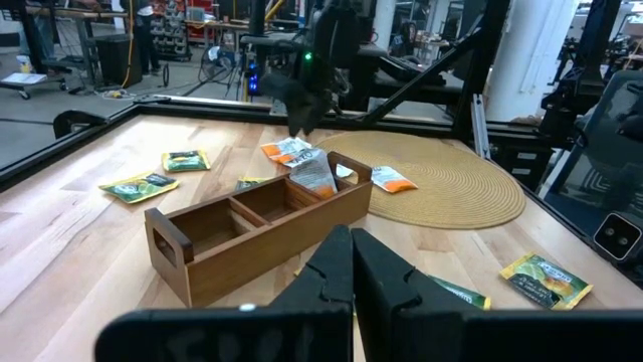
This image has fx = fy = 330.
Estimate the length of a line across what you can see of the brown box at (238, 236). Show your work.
Actual size ≈ 25.1 cm
Edges: (152, 266), (371, 192)
Apparent size = √((371 - 152)² + (266 - 192)²) = 231 px
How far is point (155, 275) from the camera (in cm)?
29.4
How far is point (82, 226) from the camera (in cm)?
34.4
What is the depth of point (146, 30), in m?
3.414
